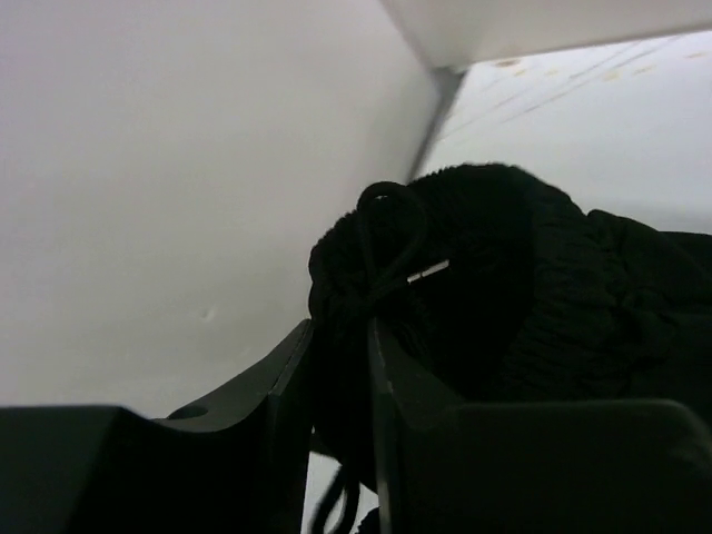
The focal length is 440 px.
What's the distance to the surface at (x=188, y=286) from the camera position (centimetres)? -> 45.3cm
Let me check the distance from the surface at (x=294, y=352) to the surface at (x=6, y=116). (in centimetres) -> 35.5cm
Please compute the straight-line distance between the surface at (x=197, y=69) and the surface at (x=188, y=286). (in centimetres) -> 21.4cm
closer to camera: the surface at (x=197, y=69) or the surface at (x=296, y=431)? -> the surface at (x=296, y=431)
